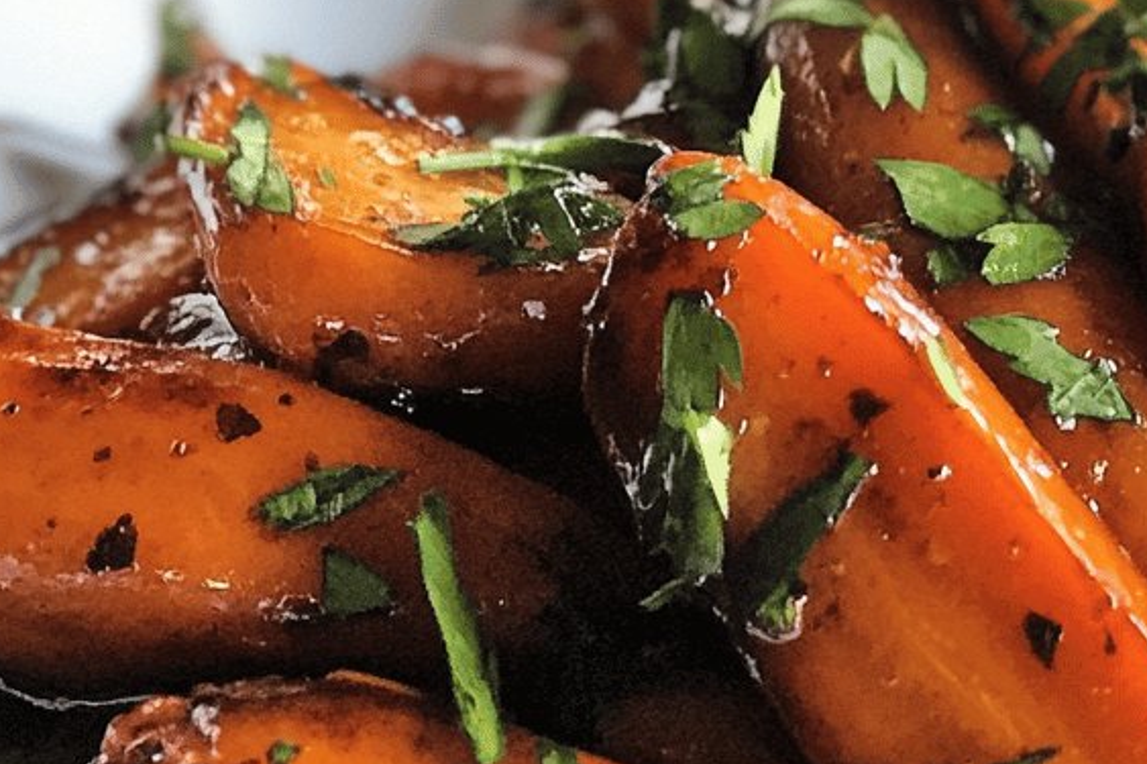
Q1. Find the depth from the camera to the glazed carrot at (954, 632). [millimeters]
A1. 220 millimetres

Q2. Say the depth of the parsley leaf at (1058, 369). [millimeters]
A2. 234 millimetres

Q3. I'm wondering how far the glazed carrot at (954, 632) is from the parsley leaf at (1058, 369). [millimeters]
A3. 22 millimetres

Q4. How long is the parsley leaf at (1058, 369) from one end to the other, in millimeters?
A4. 12 millimetres

